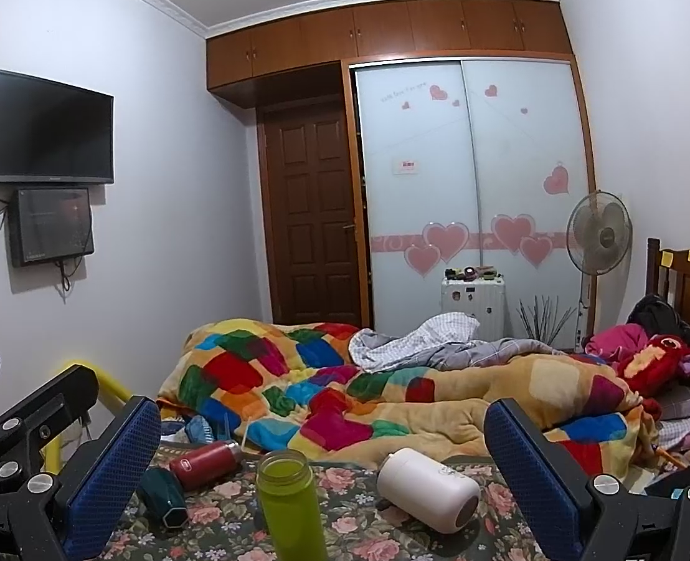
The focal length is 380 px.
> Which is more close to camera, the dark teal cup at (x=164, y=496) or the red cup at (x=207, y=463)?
The dark teal cup is closest.
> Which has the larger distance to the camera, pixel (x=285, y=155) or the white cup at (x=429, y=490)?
Pixel (x=285, y=155), by depth.
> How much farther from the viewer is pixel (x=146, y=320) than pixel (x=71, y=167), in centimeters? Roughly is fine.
Estimated 59 centimeters.
